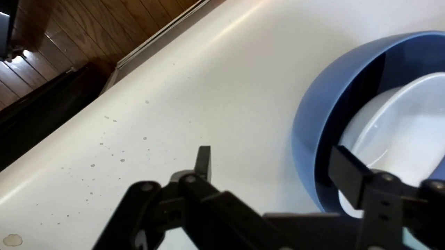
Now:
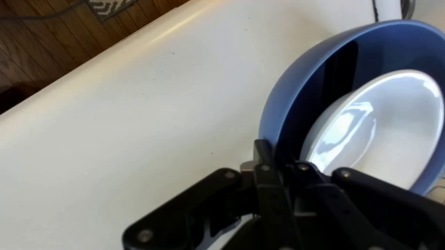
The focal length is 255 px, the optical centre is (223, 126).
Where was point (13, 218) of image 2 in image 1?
hidden
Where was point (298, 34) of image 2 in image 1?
out of view
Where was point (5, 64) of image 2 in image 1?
[81, 38]
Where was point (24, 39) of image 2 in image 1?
[98, 11]
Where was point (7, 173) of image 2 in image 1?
[199, 106]
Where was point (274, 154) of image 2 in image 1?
on the gripper
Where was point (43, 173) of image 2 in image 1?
[234, 107]
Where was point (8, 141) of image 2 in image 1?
[205, 61]
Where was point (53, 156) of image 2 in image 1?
[247, 84]
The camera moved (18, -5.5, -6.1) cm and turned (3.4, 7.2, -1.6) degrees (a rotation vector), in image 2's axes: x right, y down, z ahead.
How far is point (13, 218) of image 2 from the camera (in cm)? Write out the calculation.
In image 1: hidden, so can't triangulate
Depth by eye ≈ 28.3 cm
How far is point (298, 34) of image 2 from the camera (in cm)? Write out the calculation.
In image 1: out of view, so can't triangulate
Depth by eye ≈ 36.0 cm
